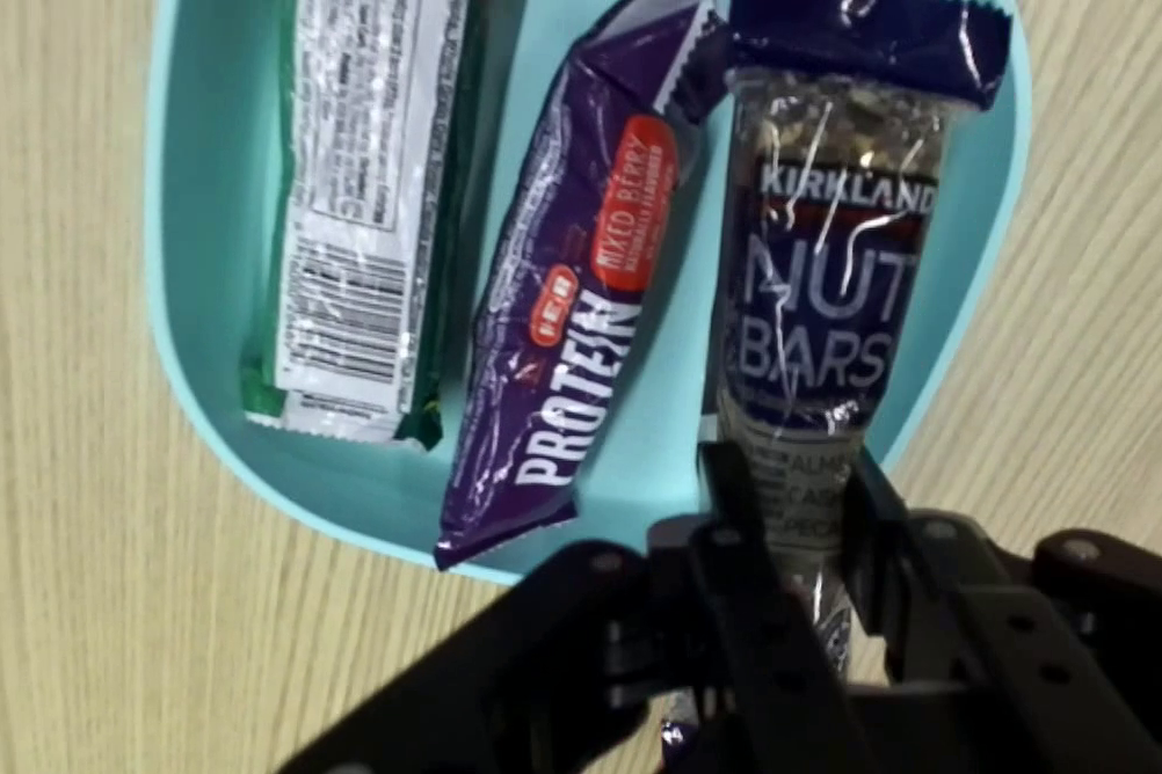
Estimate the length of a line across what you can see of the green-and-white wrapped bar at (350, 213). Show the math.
Physical size ~ 3.7 cm
Opposite edges: (281, 206), (456, 225)
Size in the image = sqrt((456 - 281)**2 + (225 - 206)**2) = 176 px
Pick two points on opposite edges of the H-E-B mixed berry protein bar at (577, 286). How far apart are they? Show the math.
Physical size ~ 3.4 cm
Opposite edges: (494, 257), (641, 308)
Size in the image = sqrt((641 - 494)**2 + (308 - 257)**2) = 156 px
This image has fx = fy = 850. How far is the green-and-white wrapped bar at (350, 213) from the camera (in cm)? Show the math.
Distance from the camera = focal length * physical size / size in the image = 850 * 3.7 / 176 = 17.9 cm
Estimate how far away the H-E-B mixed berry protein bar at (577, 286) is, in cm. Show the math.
Distance from the camera = focal length * physical size / size in the image = 850 * 3.4 / 156 = 18.5 cm
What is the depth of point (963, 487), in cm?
25.7
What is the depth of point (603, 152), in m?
0.168
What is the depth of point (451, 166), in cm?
18.3
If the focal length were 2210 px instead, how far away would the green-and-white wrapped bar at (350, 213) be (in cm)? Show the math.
Distance from the camera = focal length * physical size / size in the image = 2210 * 3.7 / 176 = 46.5 cm
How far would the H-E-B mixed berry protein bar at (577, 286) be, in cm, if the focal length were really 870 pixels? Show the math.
Distance from the camera = focal length * physical size / size in the image = 870 * 3.4 / 156 = 19.0 cm
